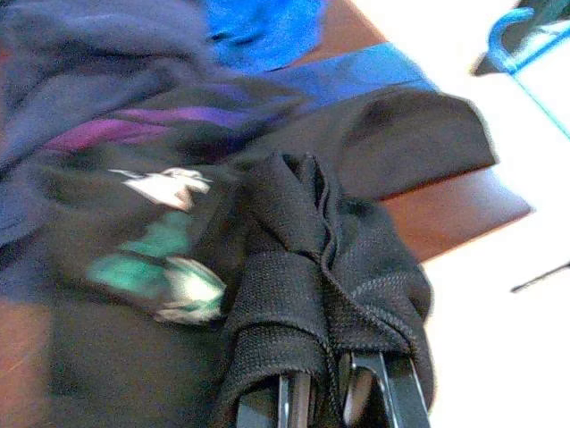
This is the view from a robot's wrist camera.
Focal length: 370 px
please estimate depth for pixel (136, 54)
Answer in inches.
~10.3 in
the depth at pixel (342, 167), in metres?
~0.226 m
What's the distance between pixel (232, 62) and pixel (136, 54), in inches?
~3.4 in
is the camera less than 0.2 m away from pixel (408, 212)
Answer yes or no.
No
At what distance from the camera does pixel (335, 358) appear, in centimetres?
~6.9 cm
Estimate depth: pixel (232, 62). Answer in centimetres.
~32.0 cm
